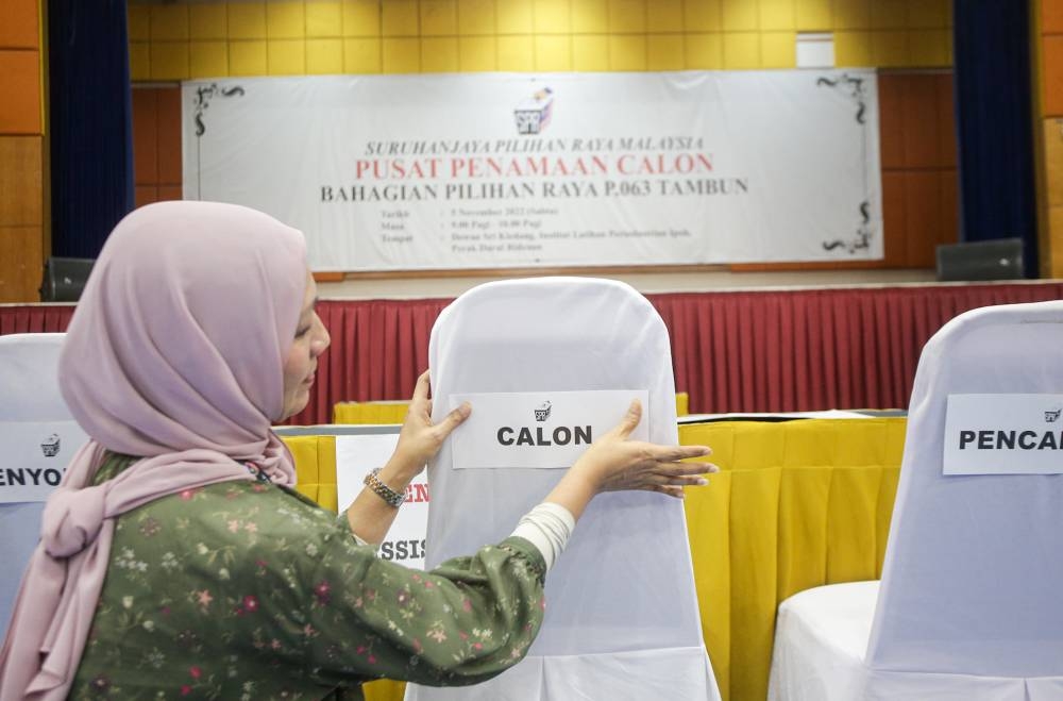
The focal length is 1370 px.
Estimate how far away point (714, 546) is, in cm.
273.9
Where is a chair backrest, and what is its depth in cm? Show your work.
Pixel: (618, 527)
Edges: (516, 281), (624, 648)
Size in pixels = √((624 − 516)² + (648 − 281)²) = 383 px
Real size ≈ 61.5 cm
Distance from the camera = focal length × real size ÷ size in pixels = 1370 × 61.5 ÷ 383 = 220.0 cm
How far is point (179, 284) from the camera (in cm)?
174.1
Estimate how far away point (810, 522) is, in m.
2.766
